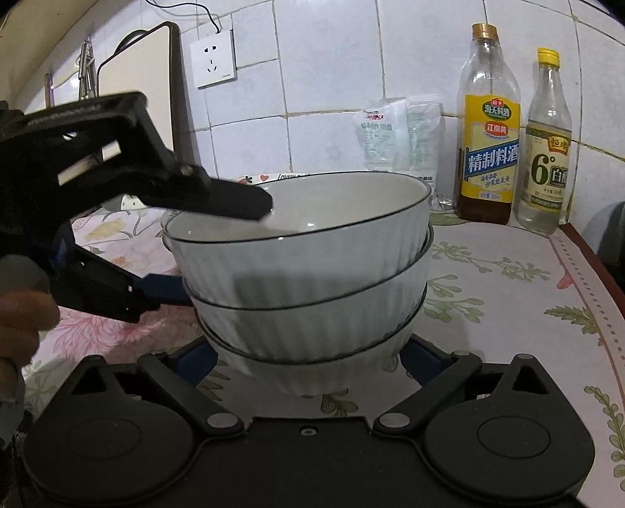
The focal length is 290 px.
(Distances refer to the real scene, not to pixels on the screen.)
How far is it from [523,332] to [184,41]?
63.2 cm

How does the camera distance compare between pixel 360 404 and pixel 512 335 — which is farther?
pixel 512 335

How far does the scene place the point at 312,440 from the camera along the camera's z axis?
0.172 ft

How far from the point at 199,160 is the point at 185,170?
47.7cm

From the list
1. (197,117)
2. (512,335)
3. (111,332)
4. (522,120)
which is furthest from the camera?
(197,117)

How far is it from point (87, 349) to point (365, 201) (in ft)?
0.799

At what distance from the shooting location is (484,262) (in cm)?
24.6

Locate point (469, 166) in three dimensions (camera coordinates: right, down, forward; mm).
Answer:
(194, -125, 296)

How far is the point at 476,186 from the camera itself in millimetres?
302

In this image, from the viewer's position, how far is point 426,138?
0.326 m

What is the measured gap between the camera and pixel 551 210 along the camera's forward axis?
0.269 meters

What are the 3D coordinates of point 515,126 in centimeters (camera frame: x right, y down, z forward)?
(24.5, -17.1, 24.6)

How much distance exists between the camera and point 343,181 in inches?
5.99

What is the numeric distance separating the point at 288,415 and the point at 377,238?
11.4cm

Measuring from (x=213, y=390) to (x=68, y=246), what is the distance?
119 mm

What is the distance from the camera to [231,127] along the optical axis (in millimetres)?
446

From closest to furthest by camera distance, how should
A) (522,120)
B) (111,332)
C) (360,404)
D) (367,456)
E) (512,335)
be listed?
(367,456)
(360,404)
(512,335)
(111,332)
(522,120)

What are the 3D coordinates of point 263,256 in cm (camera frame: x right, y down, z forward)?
(-1.1, -0.3, 6.9)

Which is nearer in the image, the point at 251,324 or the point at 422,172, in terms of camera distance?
the point at 251,324

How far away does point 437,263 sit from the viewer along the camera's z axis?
9.95 inches

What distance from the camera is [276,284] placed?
0.072m

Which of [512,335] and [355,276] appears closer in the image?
[355,276]

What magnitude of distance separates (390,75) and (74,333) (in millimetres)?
481
